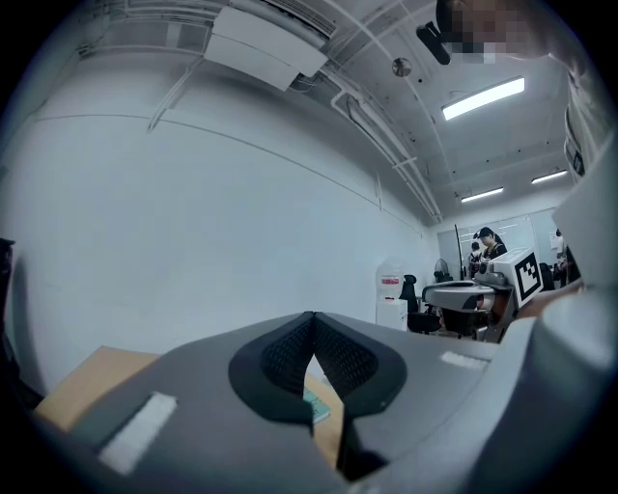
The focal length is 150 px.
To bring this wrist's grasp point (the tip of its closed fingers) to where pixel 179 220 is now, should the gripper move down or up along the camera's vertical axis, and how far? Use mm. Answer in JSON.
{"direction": "up", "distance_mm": 177}

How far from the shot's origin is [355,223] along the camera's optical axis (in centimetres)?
149.7

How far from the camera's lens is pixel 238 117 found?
858mm

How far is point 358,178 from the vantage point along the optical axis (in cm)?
171.9

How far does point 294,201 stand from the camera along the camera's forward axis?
3.478ft

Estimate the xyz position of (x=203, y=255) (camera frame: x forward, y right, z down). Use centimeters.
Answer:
(65.6, -55.6, 5.7)

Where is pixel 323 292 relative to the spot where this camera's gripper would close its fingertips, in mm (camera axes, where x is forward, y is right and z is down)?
(974, 87, 320)

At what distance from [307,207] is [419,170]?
7.185 feet

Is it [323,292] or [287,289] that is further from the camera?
[323,292]

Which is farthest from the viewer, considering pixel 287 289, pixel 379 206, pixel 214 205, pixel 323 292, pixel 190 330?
pixel 379 206

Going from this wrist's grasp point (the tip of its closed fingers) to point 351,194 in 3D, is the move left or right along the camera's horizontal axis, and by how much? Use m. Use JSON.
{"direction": "right", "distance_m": 0.440}

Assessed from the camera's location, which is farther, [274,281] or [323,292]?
[323,292]

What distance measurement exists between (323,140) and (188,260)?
166.3 cm

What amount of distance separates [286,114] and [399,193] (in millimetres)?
2613

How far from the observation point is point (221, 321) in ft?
2.125

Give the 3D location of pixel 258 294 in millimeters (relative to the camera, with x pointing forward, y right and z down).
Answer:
(797, -304, 295)

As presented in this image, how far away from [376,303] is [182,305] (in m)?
1.727

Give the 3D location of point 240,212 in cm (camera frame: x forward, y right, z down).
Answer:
(81.2, -41.6, -18.9)

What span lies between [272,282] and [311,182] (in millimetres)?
870

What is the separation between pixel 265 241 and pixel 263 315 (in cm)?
44.4

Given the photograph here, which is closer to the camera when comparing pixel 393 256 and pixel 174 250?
pixel 174 250

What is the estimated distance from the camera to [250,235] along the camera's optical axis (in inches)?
32.59

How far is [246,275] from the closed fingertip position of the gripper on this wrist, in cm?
77.2

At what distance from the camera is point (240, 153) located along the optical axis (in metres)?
0.854

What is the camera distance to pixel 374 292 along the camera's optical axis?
1525 mm

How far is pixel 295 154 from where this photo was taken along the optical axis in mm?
1150

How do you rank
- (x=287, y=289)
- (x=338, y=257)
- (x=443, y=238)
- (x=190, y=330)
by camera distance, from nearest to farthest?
(x=190, y=330) → (x=287, y=289) → (x=338, y=257) → (x=443, y=238)
